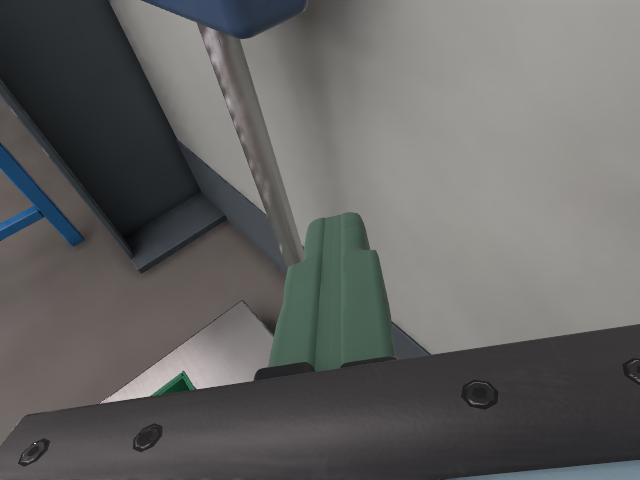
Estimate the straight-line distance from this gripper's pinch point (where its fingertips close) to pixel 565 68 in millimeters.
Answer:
177

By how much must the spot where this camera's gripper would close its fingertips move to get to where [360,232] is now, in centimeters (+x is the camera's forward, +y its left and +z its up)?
(-2.0, -0.6, 0.2)

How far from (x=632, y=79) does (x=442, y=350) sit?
1.406ft

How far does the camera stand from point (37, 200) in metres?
1.118

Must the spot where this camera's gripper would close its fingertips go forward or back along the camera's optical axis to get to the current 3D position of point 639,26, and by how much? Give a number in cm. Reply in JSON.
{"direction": "forward", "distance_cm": 3.8}

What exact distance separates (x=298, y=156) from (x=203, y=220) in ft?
2.288

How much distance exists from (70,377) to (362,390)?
1.091 m

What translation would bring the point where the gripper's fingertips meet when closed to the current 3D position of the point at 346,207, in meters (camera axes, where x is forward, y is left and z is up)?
(0.392, -0.028, 0.043)

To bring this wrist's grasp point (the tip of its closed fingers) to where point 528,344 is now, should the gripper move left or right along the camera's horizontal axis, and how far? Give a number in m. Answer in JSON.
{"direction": "right", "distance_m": 0.024}

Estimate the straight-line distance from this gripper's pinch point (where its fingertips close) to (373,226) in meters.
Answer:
0.367

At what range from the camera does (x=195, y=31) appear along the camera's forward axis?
23.94 inches

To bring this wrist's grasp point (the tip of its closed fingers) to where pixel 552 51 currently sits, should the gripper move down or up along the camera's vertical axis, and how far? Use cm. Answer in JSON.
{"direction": "up", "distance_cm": 10.5}

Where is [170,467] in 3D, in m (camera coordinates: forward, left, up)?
(0.058, 0.021, -0.032)

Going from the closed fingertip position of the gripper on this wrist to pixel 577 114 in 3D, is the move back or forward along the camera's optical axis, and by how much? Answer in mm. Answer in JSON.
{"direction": "forward", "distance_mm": 83}

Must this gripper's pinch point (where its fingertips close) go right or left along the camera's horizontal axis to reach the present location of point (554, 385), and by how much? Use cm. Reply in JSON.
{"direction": "right", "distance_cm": 2.4}

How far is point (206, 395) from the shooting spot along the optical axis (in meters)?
0.068

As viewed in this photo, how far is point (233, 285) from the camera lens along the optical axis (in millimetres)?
1040

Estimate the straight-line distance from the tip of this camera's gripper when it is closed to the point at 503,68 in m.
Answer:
0.184

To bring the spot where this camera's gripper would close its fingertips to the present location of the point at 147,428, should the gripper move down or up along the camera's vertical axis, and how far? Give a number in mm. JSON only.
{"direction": "down", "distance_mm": 31}

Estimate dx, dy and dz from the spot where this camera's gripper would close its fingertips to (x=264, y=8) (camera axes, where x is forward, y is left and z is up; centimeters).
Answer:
(10.8, 4.3, 14.8)
